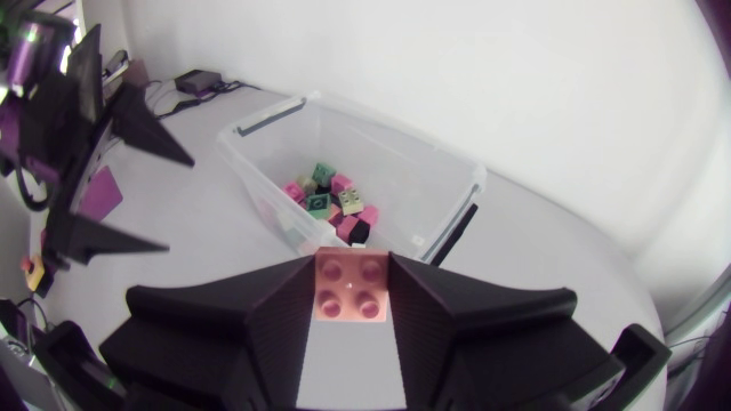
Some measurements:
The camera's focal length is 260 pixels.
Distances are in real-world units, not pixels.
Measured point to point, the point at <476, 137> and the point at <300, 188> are three hundred ninety-two millimetres apart.
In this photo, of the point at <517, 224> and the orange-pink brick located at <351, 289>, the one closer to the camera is the orange-pink brick located at <351, 289>.
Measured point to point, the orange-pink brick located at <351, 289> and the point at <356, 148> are two hundred ninety-nine millimetres apart.
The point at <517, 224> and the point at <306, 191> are four hundred two millimetres apart.
